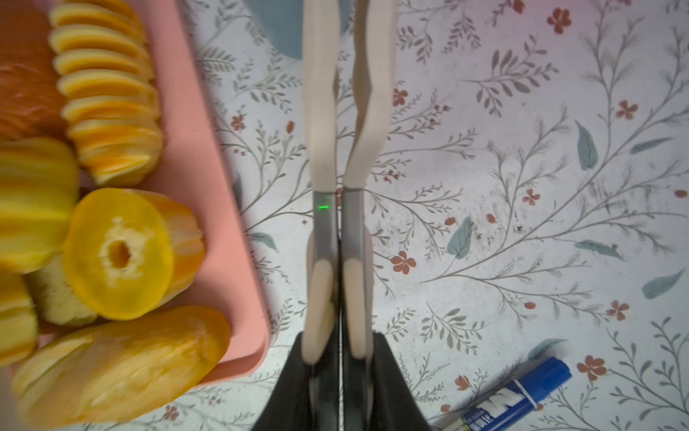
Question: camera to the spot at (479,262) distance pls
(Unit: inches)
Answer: about 8 inches

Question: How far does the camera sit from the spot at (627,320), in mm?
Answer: about 183 millimetres

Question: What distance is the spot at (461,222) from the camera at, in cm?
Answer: about 19 centimetres

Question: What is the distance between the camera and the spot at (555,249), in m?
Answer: about 0.19 metres

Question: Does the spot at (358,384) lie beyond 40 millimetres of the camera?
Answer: yes

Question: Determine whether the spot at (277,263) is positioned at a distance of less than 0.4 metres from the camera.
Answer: yes

